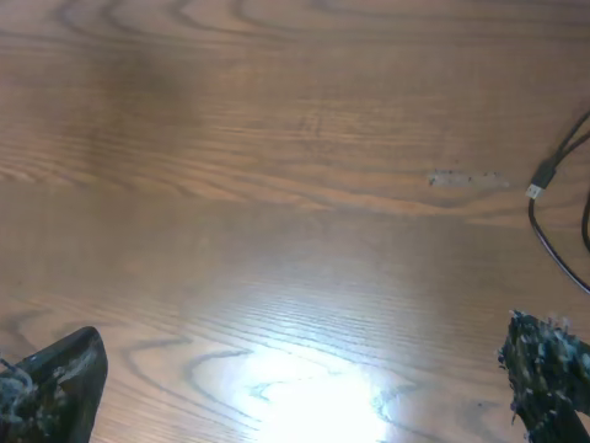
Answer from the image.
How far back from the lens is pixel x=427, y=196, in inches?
17.1

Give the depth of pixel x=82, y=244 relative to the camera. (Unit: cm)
55.8

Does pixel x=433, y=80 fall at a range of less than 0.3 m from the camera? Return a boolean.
False

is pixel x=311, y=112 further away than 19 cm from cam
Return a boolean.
True

